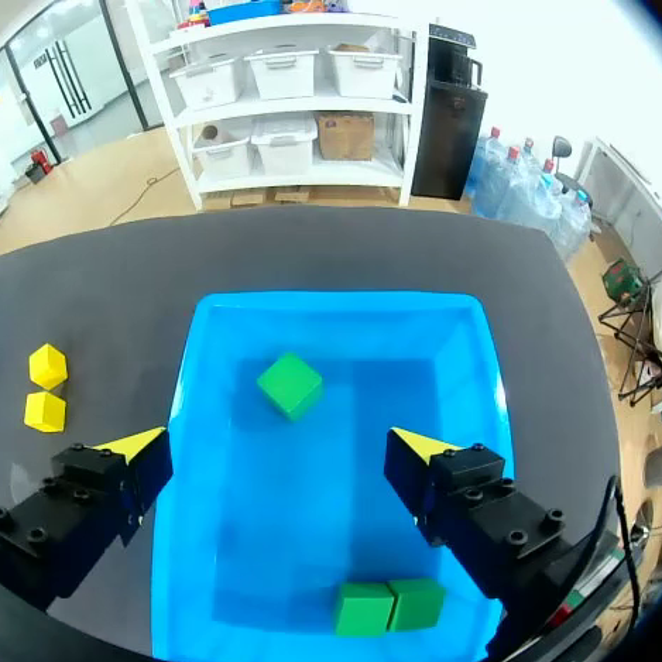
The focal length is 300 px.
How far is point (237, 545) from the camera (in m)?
0.154
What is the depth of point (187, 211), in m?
1.487
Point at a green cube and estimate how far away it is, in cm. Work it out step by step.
Pixel: (290, 386)
Endpoints: (272, 405), (311, 366)
Size in pixels = √((311 − 272)² + (405 − 366)²) = 55 px
Real size ≈ 3.4 cm
Depth = focal length × real size / size in pixels = 300 × 3.4 / 55 = 18.5 cm
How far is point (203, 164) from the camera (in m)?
1.256
